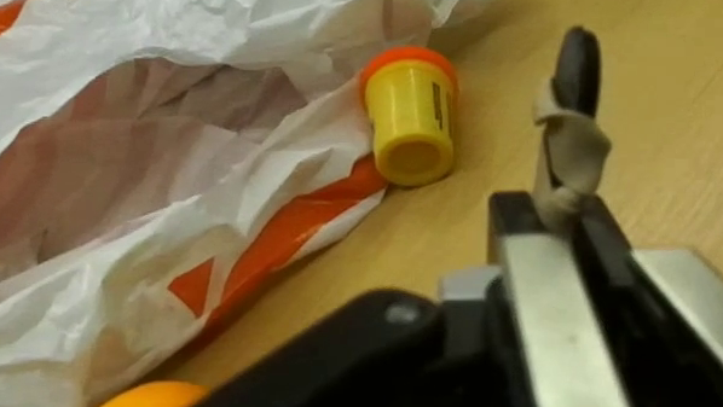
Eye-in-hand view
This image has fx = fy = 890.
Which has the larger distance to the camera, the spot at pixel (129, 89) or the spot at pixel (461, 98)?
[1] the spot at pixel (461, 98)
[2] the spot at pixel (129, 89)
2
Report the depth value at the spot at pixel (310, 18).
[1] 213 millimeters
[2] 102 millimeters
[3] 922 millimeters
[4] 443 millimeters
4
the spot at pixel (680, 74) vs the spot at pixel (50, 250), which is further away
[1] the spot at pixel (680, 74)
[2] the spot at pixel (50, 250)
2
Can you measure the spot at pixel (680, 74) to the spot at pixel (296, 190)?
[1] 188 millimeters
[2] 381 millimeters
1
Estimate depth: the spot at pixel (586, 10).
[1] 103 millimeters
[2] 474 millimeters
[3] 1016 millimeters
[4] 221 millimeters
2
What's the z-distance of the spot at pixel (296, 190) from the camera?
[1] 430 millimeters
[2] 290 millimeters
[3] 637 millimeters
1
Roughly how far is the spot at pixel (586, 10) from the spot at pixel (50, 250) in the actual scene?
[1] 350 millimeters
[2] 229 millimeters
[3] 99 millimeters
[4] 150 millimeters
1
